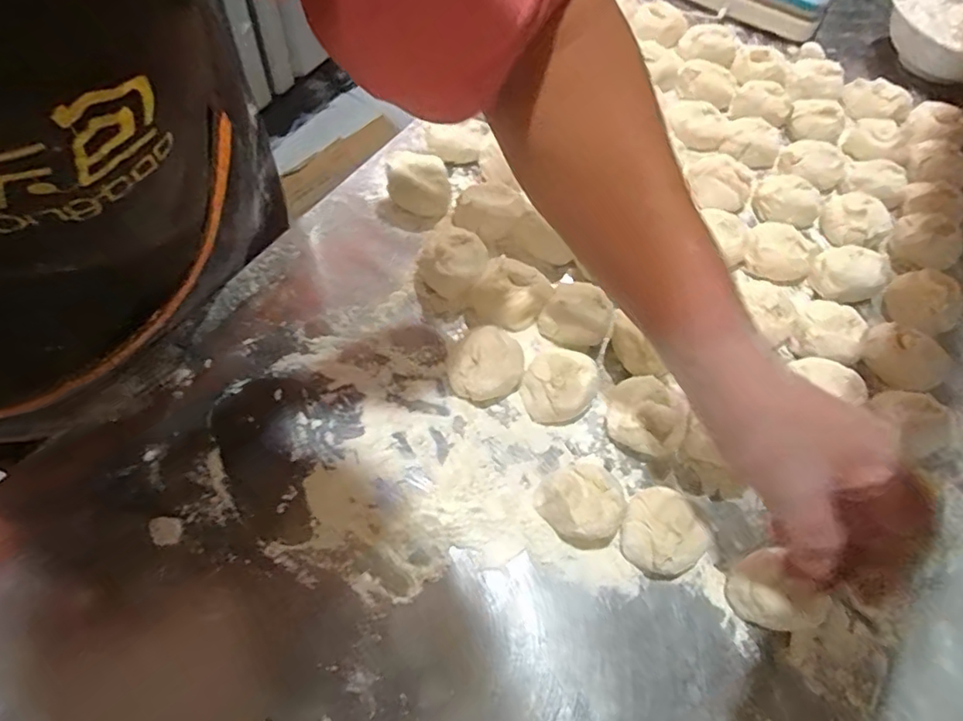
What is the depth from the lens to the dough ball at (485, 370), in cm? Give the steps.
Opposite edges: (485, 325), (485, 404)
Real size across the line of sight ≈ 5.5 cm
Size in pixels = 404 - 325 = 79 px
Focal length ≈ 570 px
Distance = focal length · real size / size in pixels = 570 · 5.5 / 79 = 39.7 cm
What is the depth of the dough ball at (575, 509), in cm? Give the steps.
Opposite edges: (551, 473), (611, 540)
Real size across the line of sight ≈ 5.6 cm
Size in pixels = √((611 - 551)² + (540 - 473)²) = 90 px
Distance = focal length · real size / size in pixels = 570 · 5.6 / 90 = 35.5 cm
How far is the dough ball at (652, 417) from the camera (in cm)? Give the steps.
Opposite edges: (605, 416), (688, 416)
Real size across the line of sight ≈ 5.7 cm
Size in pixels = 688 - 605 = 83 px
Distance = focal length · real size / size in pixels = 570 · 5.7 / 83 = 39.1 cm
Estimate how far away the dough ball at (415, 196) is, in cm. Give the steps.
Opposite edges: (415, 152), (415, 231)
Real size across the line of sight ≈ 6.5 cm
Size in pixels = 231 - 152 = 79 px
Distance = focal length · real size / size in pixels = 570 · 6.5 / 79 = 46.9 cm
